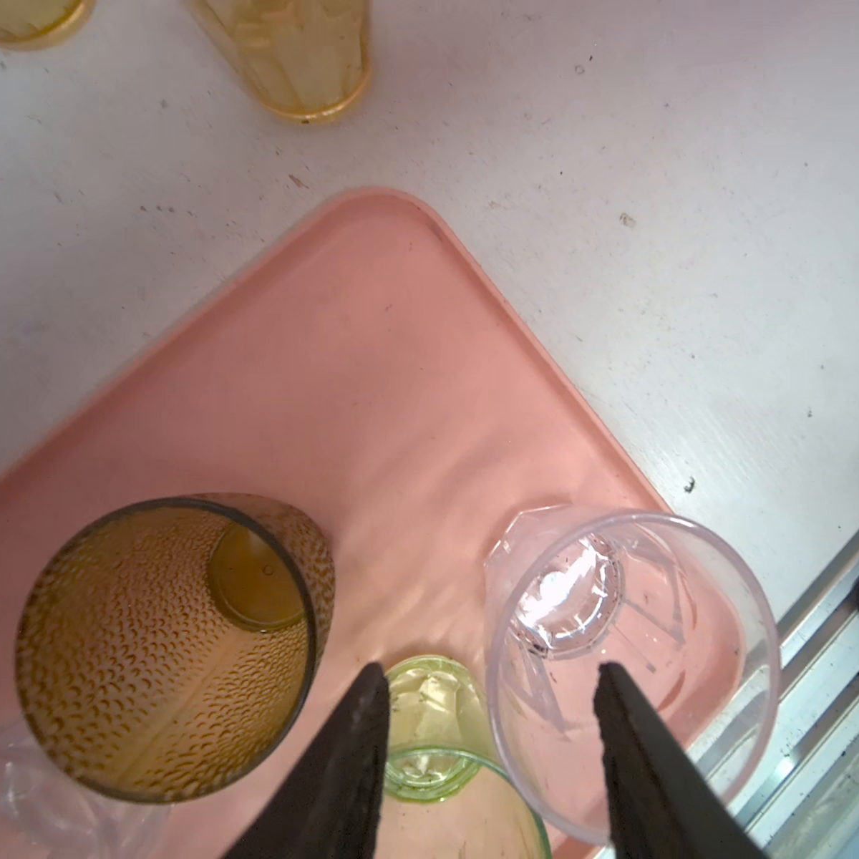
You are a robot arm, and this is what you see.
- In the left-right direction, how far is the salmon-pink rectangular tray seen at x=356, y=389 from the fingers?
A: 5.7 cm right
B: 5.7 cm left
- B
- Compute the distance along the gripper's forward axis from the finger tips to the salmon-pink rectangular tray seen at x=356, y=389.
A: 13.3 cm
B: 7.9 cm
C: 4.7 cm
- A
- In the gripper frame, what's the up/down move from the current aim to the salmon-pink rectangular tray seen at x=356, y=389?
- 0.6 cm up
